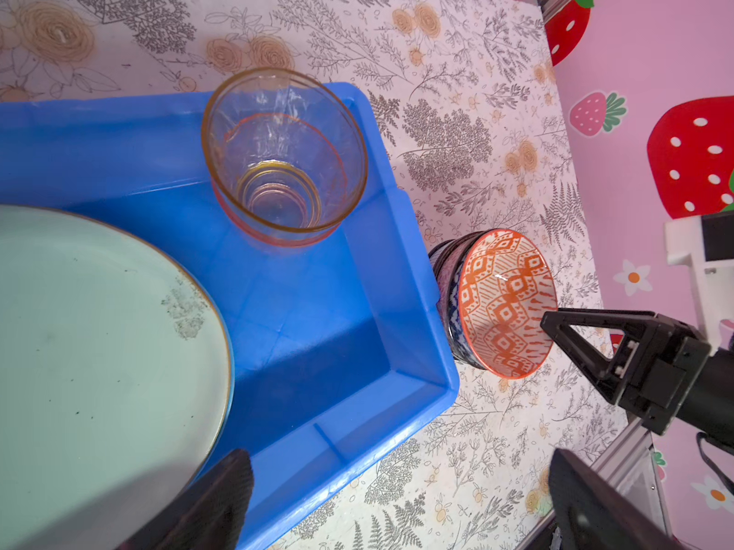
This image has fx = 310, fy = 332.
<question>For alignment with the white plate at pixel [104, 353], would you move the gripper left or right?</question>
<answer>Left</answer>
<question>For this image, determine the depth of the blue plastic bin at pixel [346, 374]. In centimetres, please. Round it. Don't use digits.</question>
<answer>Thirty centimetres</answer>
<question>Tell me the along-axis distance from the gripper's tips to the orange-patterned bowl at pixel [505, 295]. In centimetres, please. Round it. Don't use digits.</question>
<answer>Twenty-one centimetres</answer>
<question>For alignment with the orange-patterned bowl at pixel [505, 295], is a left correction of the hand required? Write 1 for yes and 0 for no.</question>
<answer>0</answer>
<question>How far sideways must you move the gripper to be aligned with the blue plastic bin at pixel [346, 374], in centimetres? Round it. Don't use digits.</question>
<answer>Left: five centimetres</answer>
